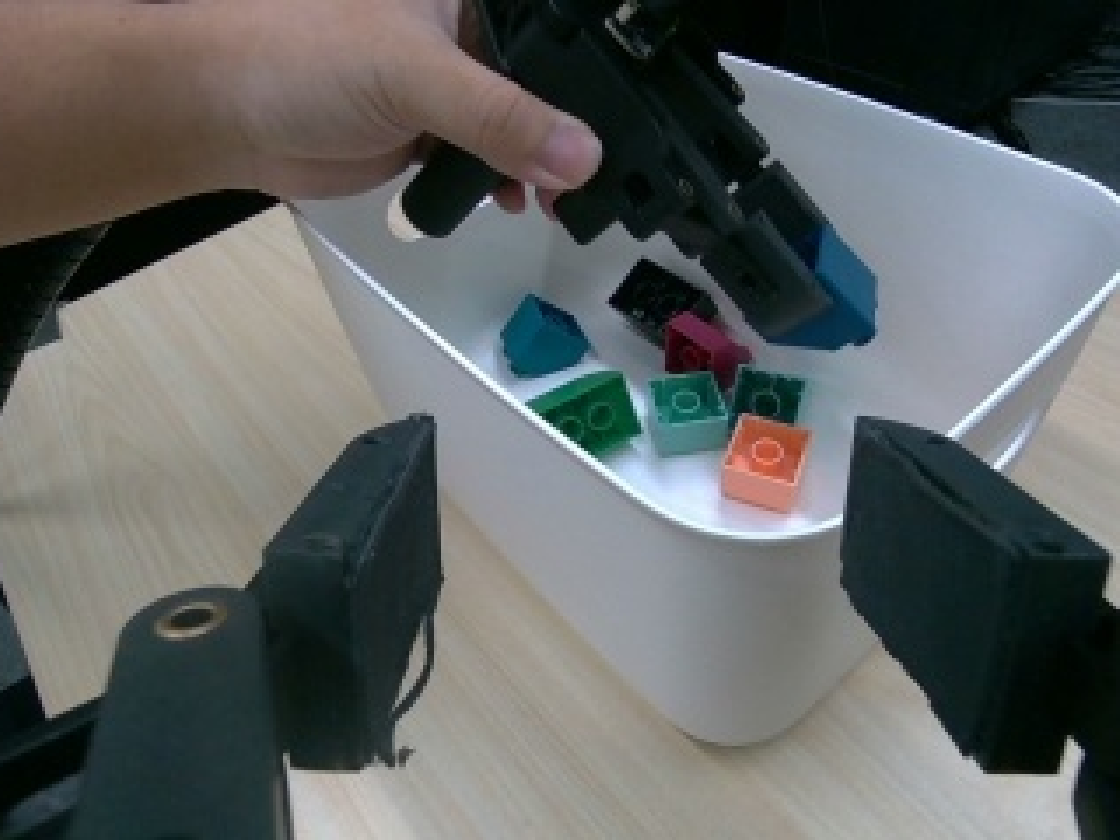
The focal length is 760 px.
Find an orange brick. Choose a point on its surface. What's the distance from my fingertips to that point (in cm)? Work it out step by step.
Where the fingertips would meet: at (636, 463), depth ≈ 11.2 cm
Orange brick: at (764, 467), depth ≈ 32.6 cm
Ahead = object depth - fingertip depth = 32.6 - 11.2 = 21.4 cm
Right of the fingertips ≈ 7.2 cm
Down from the fingertips ≈ 1.4 cm
Straight-line distance = √(ahead² + right² + down²) = √(21.4² + 7.2² + 1.4²) = 22.6 cm
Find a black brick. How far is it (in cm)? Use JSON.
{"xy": [659, 288], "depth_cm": 39.7}
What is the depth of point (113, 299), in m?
0.50
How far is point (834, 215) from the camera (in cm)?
31.1
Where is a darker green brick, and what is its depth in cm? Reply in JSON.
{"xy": [589, 411], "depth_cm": 34.2}
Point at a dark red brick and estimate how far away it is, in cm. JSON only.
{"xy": [708, 344], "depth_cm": 35.7}
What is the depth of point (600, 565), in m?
0.21
